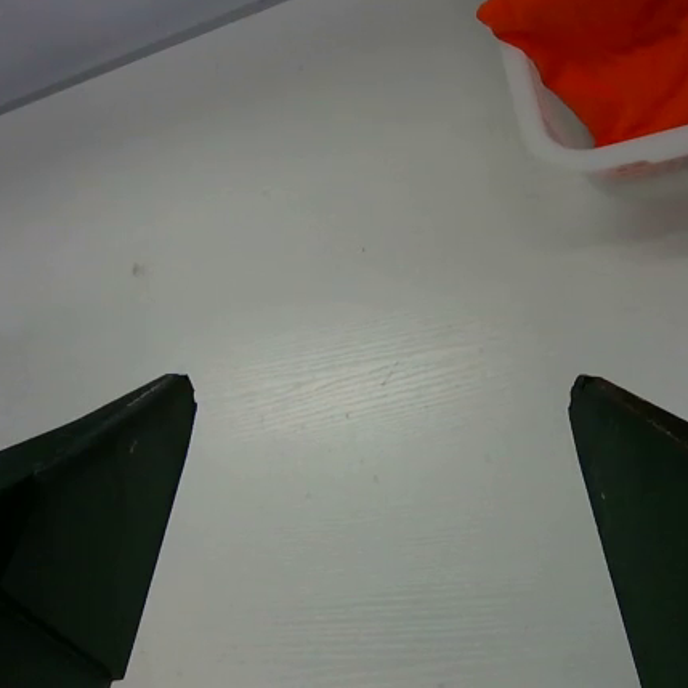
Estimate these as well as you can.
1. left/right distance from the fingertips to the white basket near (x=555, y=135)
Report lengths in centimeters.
11 to the right
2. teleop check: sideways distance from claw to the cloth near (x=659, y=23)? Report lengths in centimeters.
15 to the right
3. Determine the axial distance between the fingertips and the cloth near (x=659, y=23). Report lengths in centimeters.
26
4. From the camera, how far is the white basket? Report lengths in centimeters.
39
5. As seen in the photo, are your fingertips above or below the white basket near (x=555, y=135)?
below
